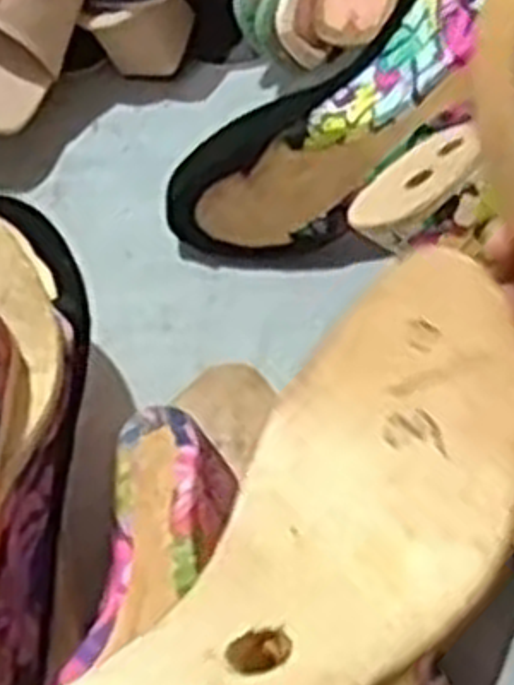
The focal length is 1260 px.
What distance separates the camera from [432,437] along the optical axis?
0.375 m

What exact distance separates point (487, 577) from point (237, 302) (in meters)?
0.371

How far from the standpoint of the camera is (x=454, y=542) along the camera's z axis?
353mm

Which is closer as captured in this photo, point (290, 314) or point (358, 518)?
point (358, 518)

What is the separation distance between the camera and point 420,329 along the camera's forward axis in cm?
38.6

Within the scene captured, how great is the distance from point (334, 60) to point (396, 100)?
126 millimetres

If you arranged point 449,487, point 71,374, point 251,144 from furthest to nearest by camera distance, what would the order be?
point 251,144
point 71,374
point 449,487

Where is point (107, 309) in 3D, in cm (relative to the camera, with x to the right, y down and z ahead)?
(-8.4, -1.9, 71.2)

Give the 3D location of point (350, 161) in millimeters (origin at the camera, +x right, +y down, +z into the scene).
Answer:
(49, -95, 657)

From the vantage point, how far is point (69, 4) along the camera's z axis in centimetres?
72.1

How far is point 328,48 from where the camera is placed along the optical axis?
2.459 feet

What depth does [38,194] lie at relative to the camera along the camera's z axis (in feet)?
2.474

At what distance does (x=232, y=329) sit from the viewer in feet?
2.252

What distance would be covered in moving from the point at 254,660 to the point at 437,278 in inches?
5.02

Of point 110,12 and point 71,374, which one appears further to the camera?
point 110,12

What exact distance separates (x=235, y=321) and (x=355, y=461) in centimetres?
31.5

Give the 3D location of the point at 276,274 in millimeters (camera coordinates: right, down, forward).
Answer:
(11, -38, 696)

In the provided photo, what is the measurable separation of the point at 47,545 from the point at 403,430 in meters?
0.241

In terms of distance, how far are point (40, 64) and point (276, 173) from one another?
171mm

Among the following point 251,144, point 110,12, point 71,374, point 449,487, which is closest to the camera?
point 449,487

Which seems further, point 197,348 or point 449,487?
point 197,348

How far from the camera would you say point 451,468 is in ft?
1.206

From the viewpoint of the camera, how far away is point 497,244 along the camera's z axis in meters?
0.406
